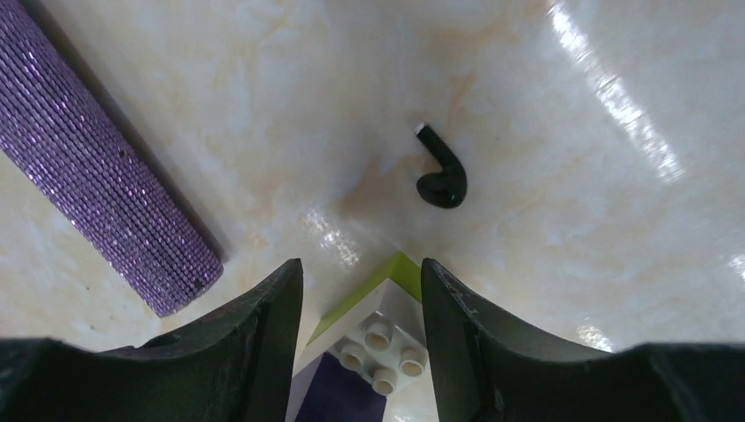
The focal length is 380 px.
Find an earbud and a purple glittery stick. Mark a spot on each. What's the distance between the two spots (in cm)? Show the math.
Earbud: at (441, 186), depth ≈ 13.8 cm
Purple glittery stick: at (63, 142), depth ≈ 14.9 cm
Difference across the image ≈ 14.9 cm
Depth difference = 14.9 - 13.8 = 1.1 cm
Total distance = sqrt(difference across the image^2 + depth difference^2) = sqrt(14.9^2 + 1.1^2) = 14.9 cm
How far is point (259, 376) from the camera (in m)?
0.088
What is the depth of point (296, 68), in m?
0.142
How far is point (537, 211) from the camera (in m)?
0.141
